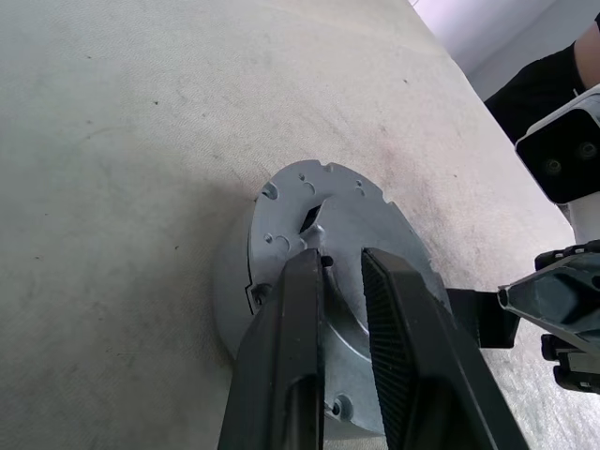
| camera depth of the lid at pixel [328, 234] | 11.3 cm |
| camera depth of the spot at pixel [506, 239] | 29.1 cm |
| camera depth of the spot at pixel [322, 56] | 25.9 cm |
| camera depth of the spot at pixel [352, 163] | 21.8 cm |
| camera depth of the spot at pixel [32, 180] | 11.2 cm |
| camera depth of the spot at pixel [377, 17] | 37.6 cm |
